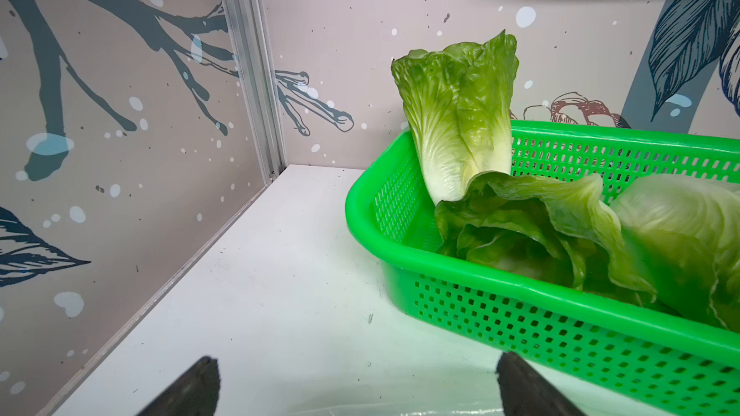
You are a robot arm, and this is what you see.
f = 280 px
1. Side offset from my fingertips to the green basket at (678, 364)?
17.2 centimeters to the right
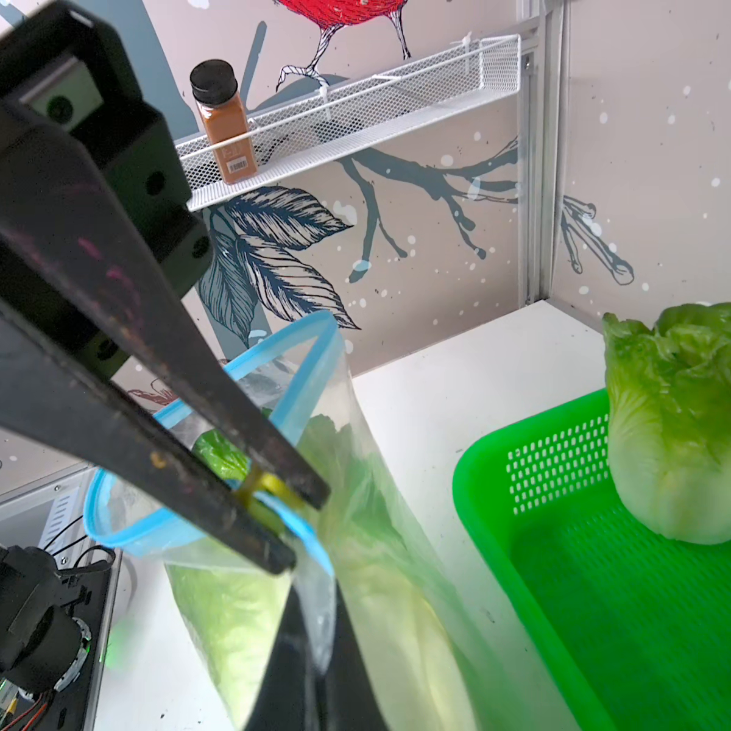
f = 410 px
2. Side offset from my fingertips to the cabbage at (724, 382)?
27.8 centimeters to the right
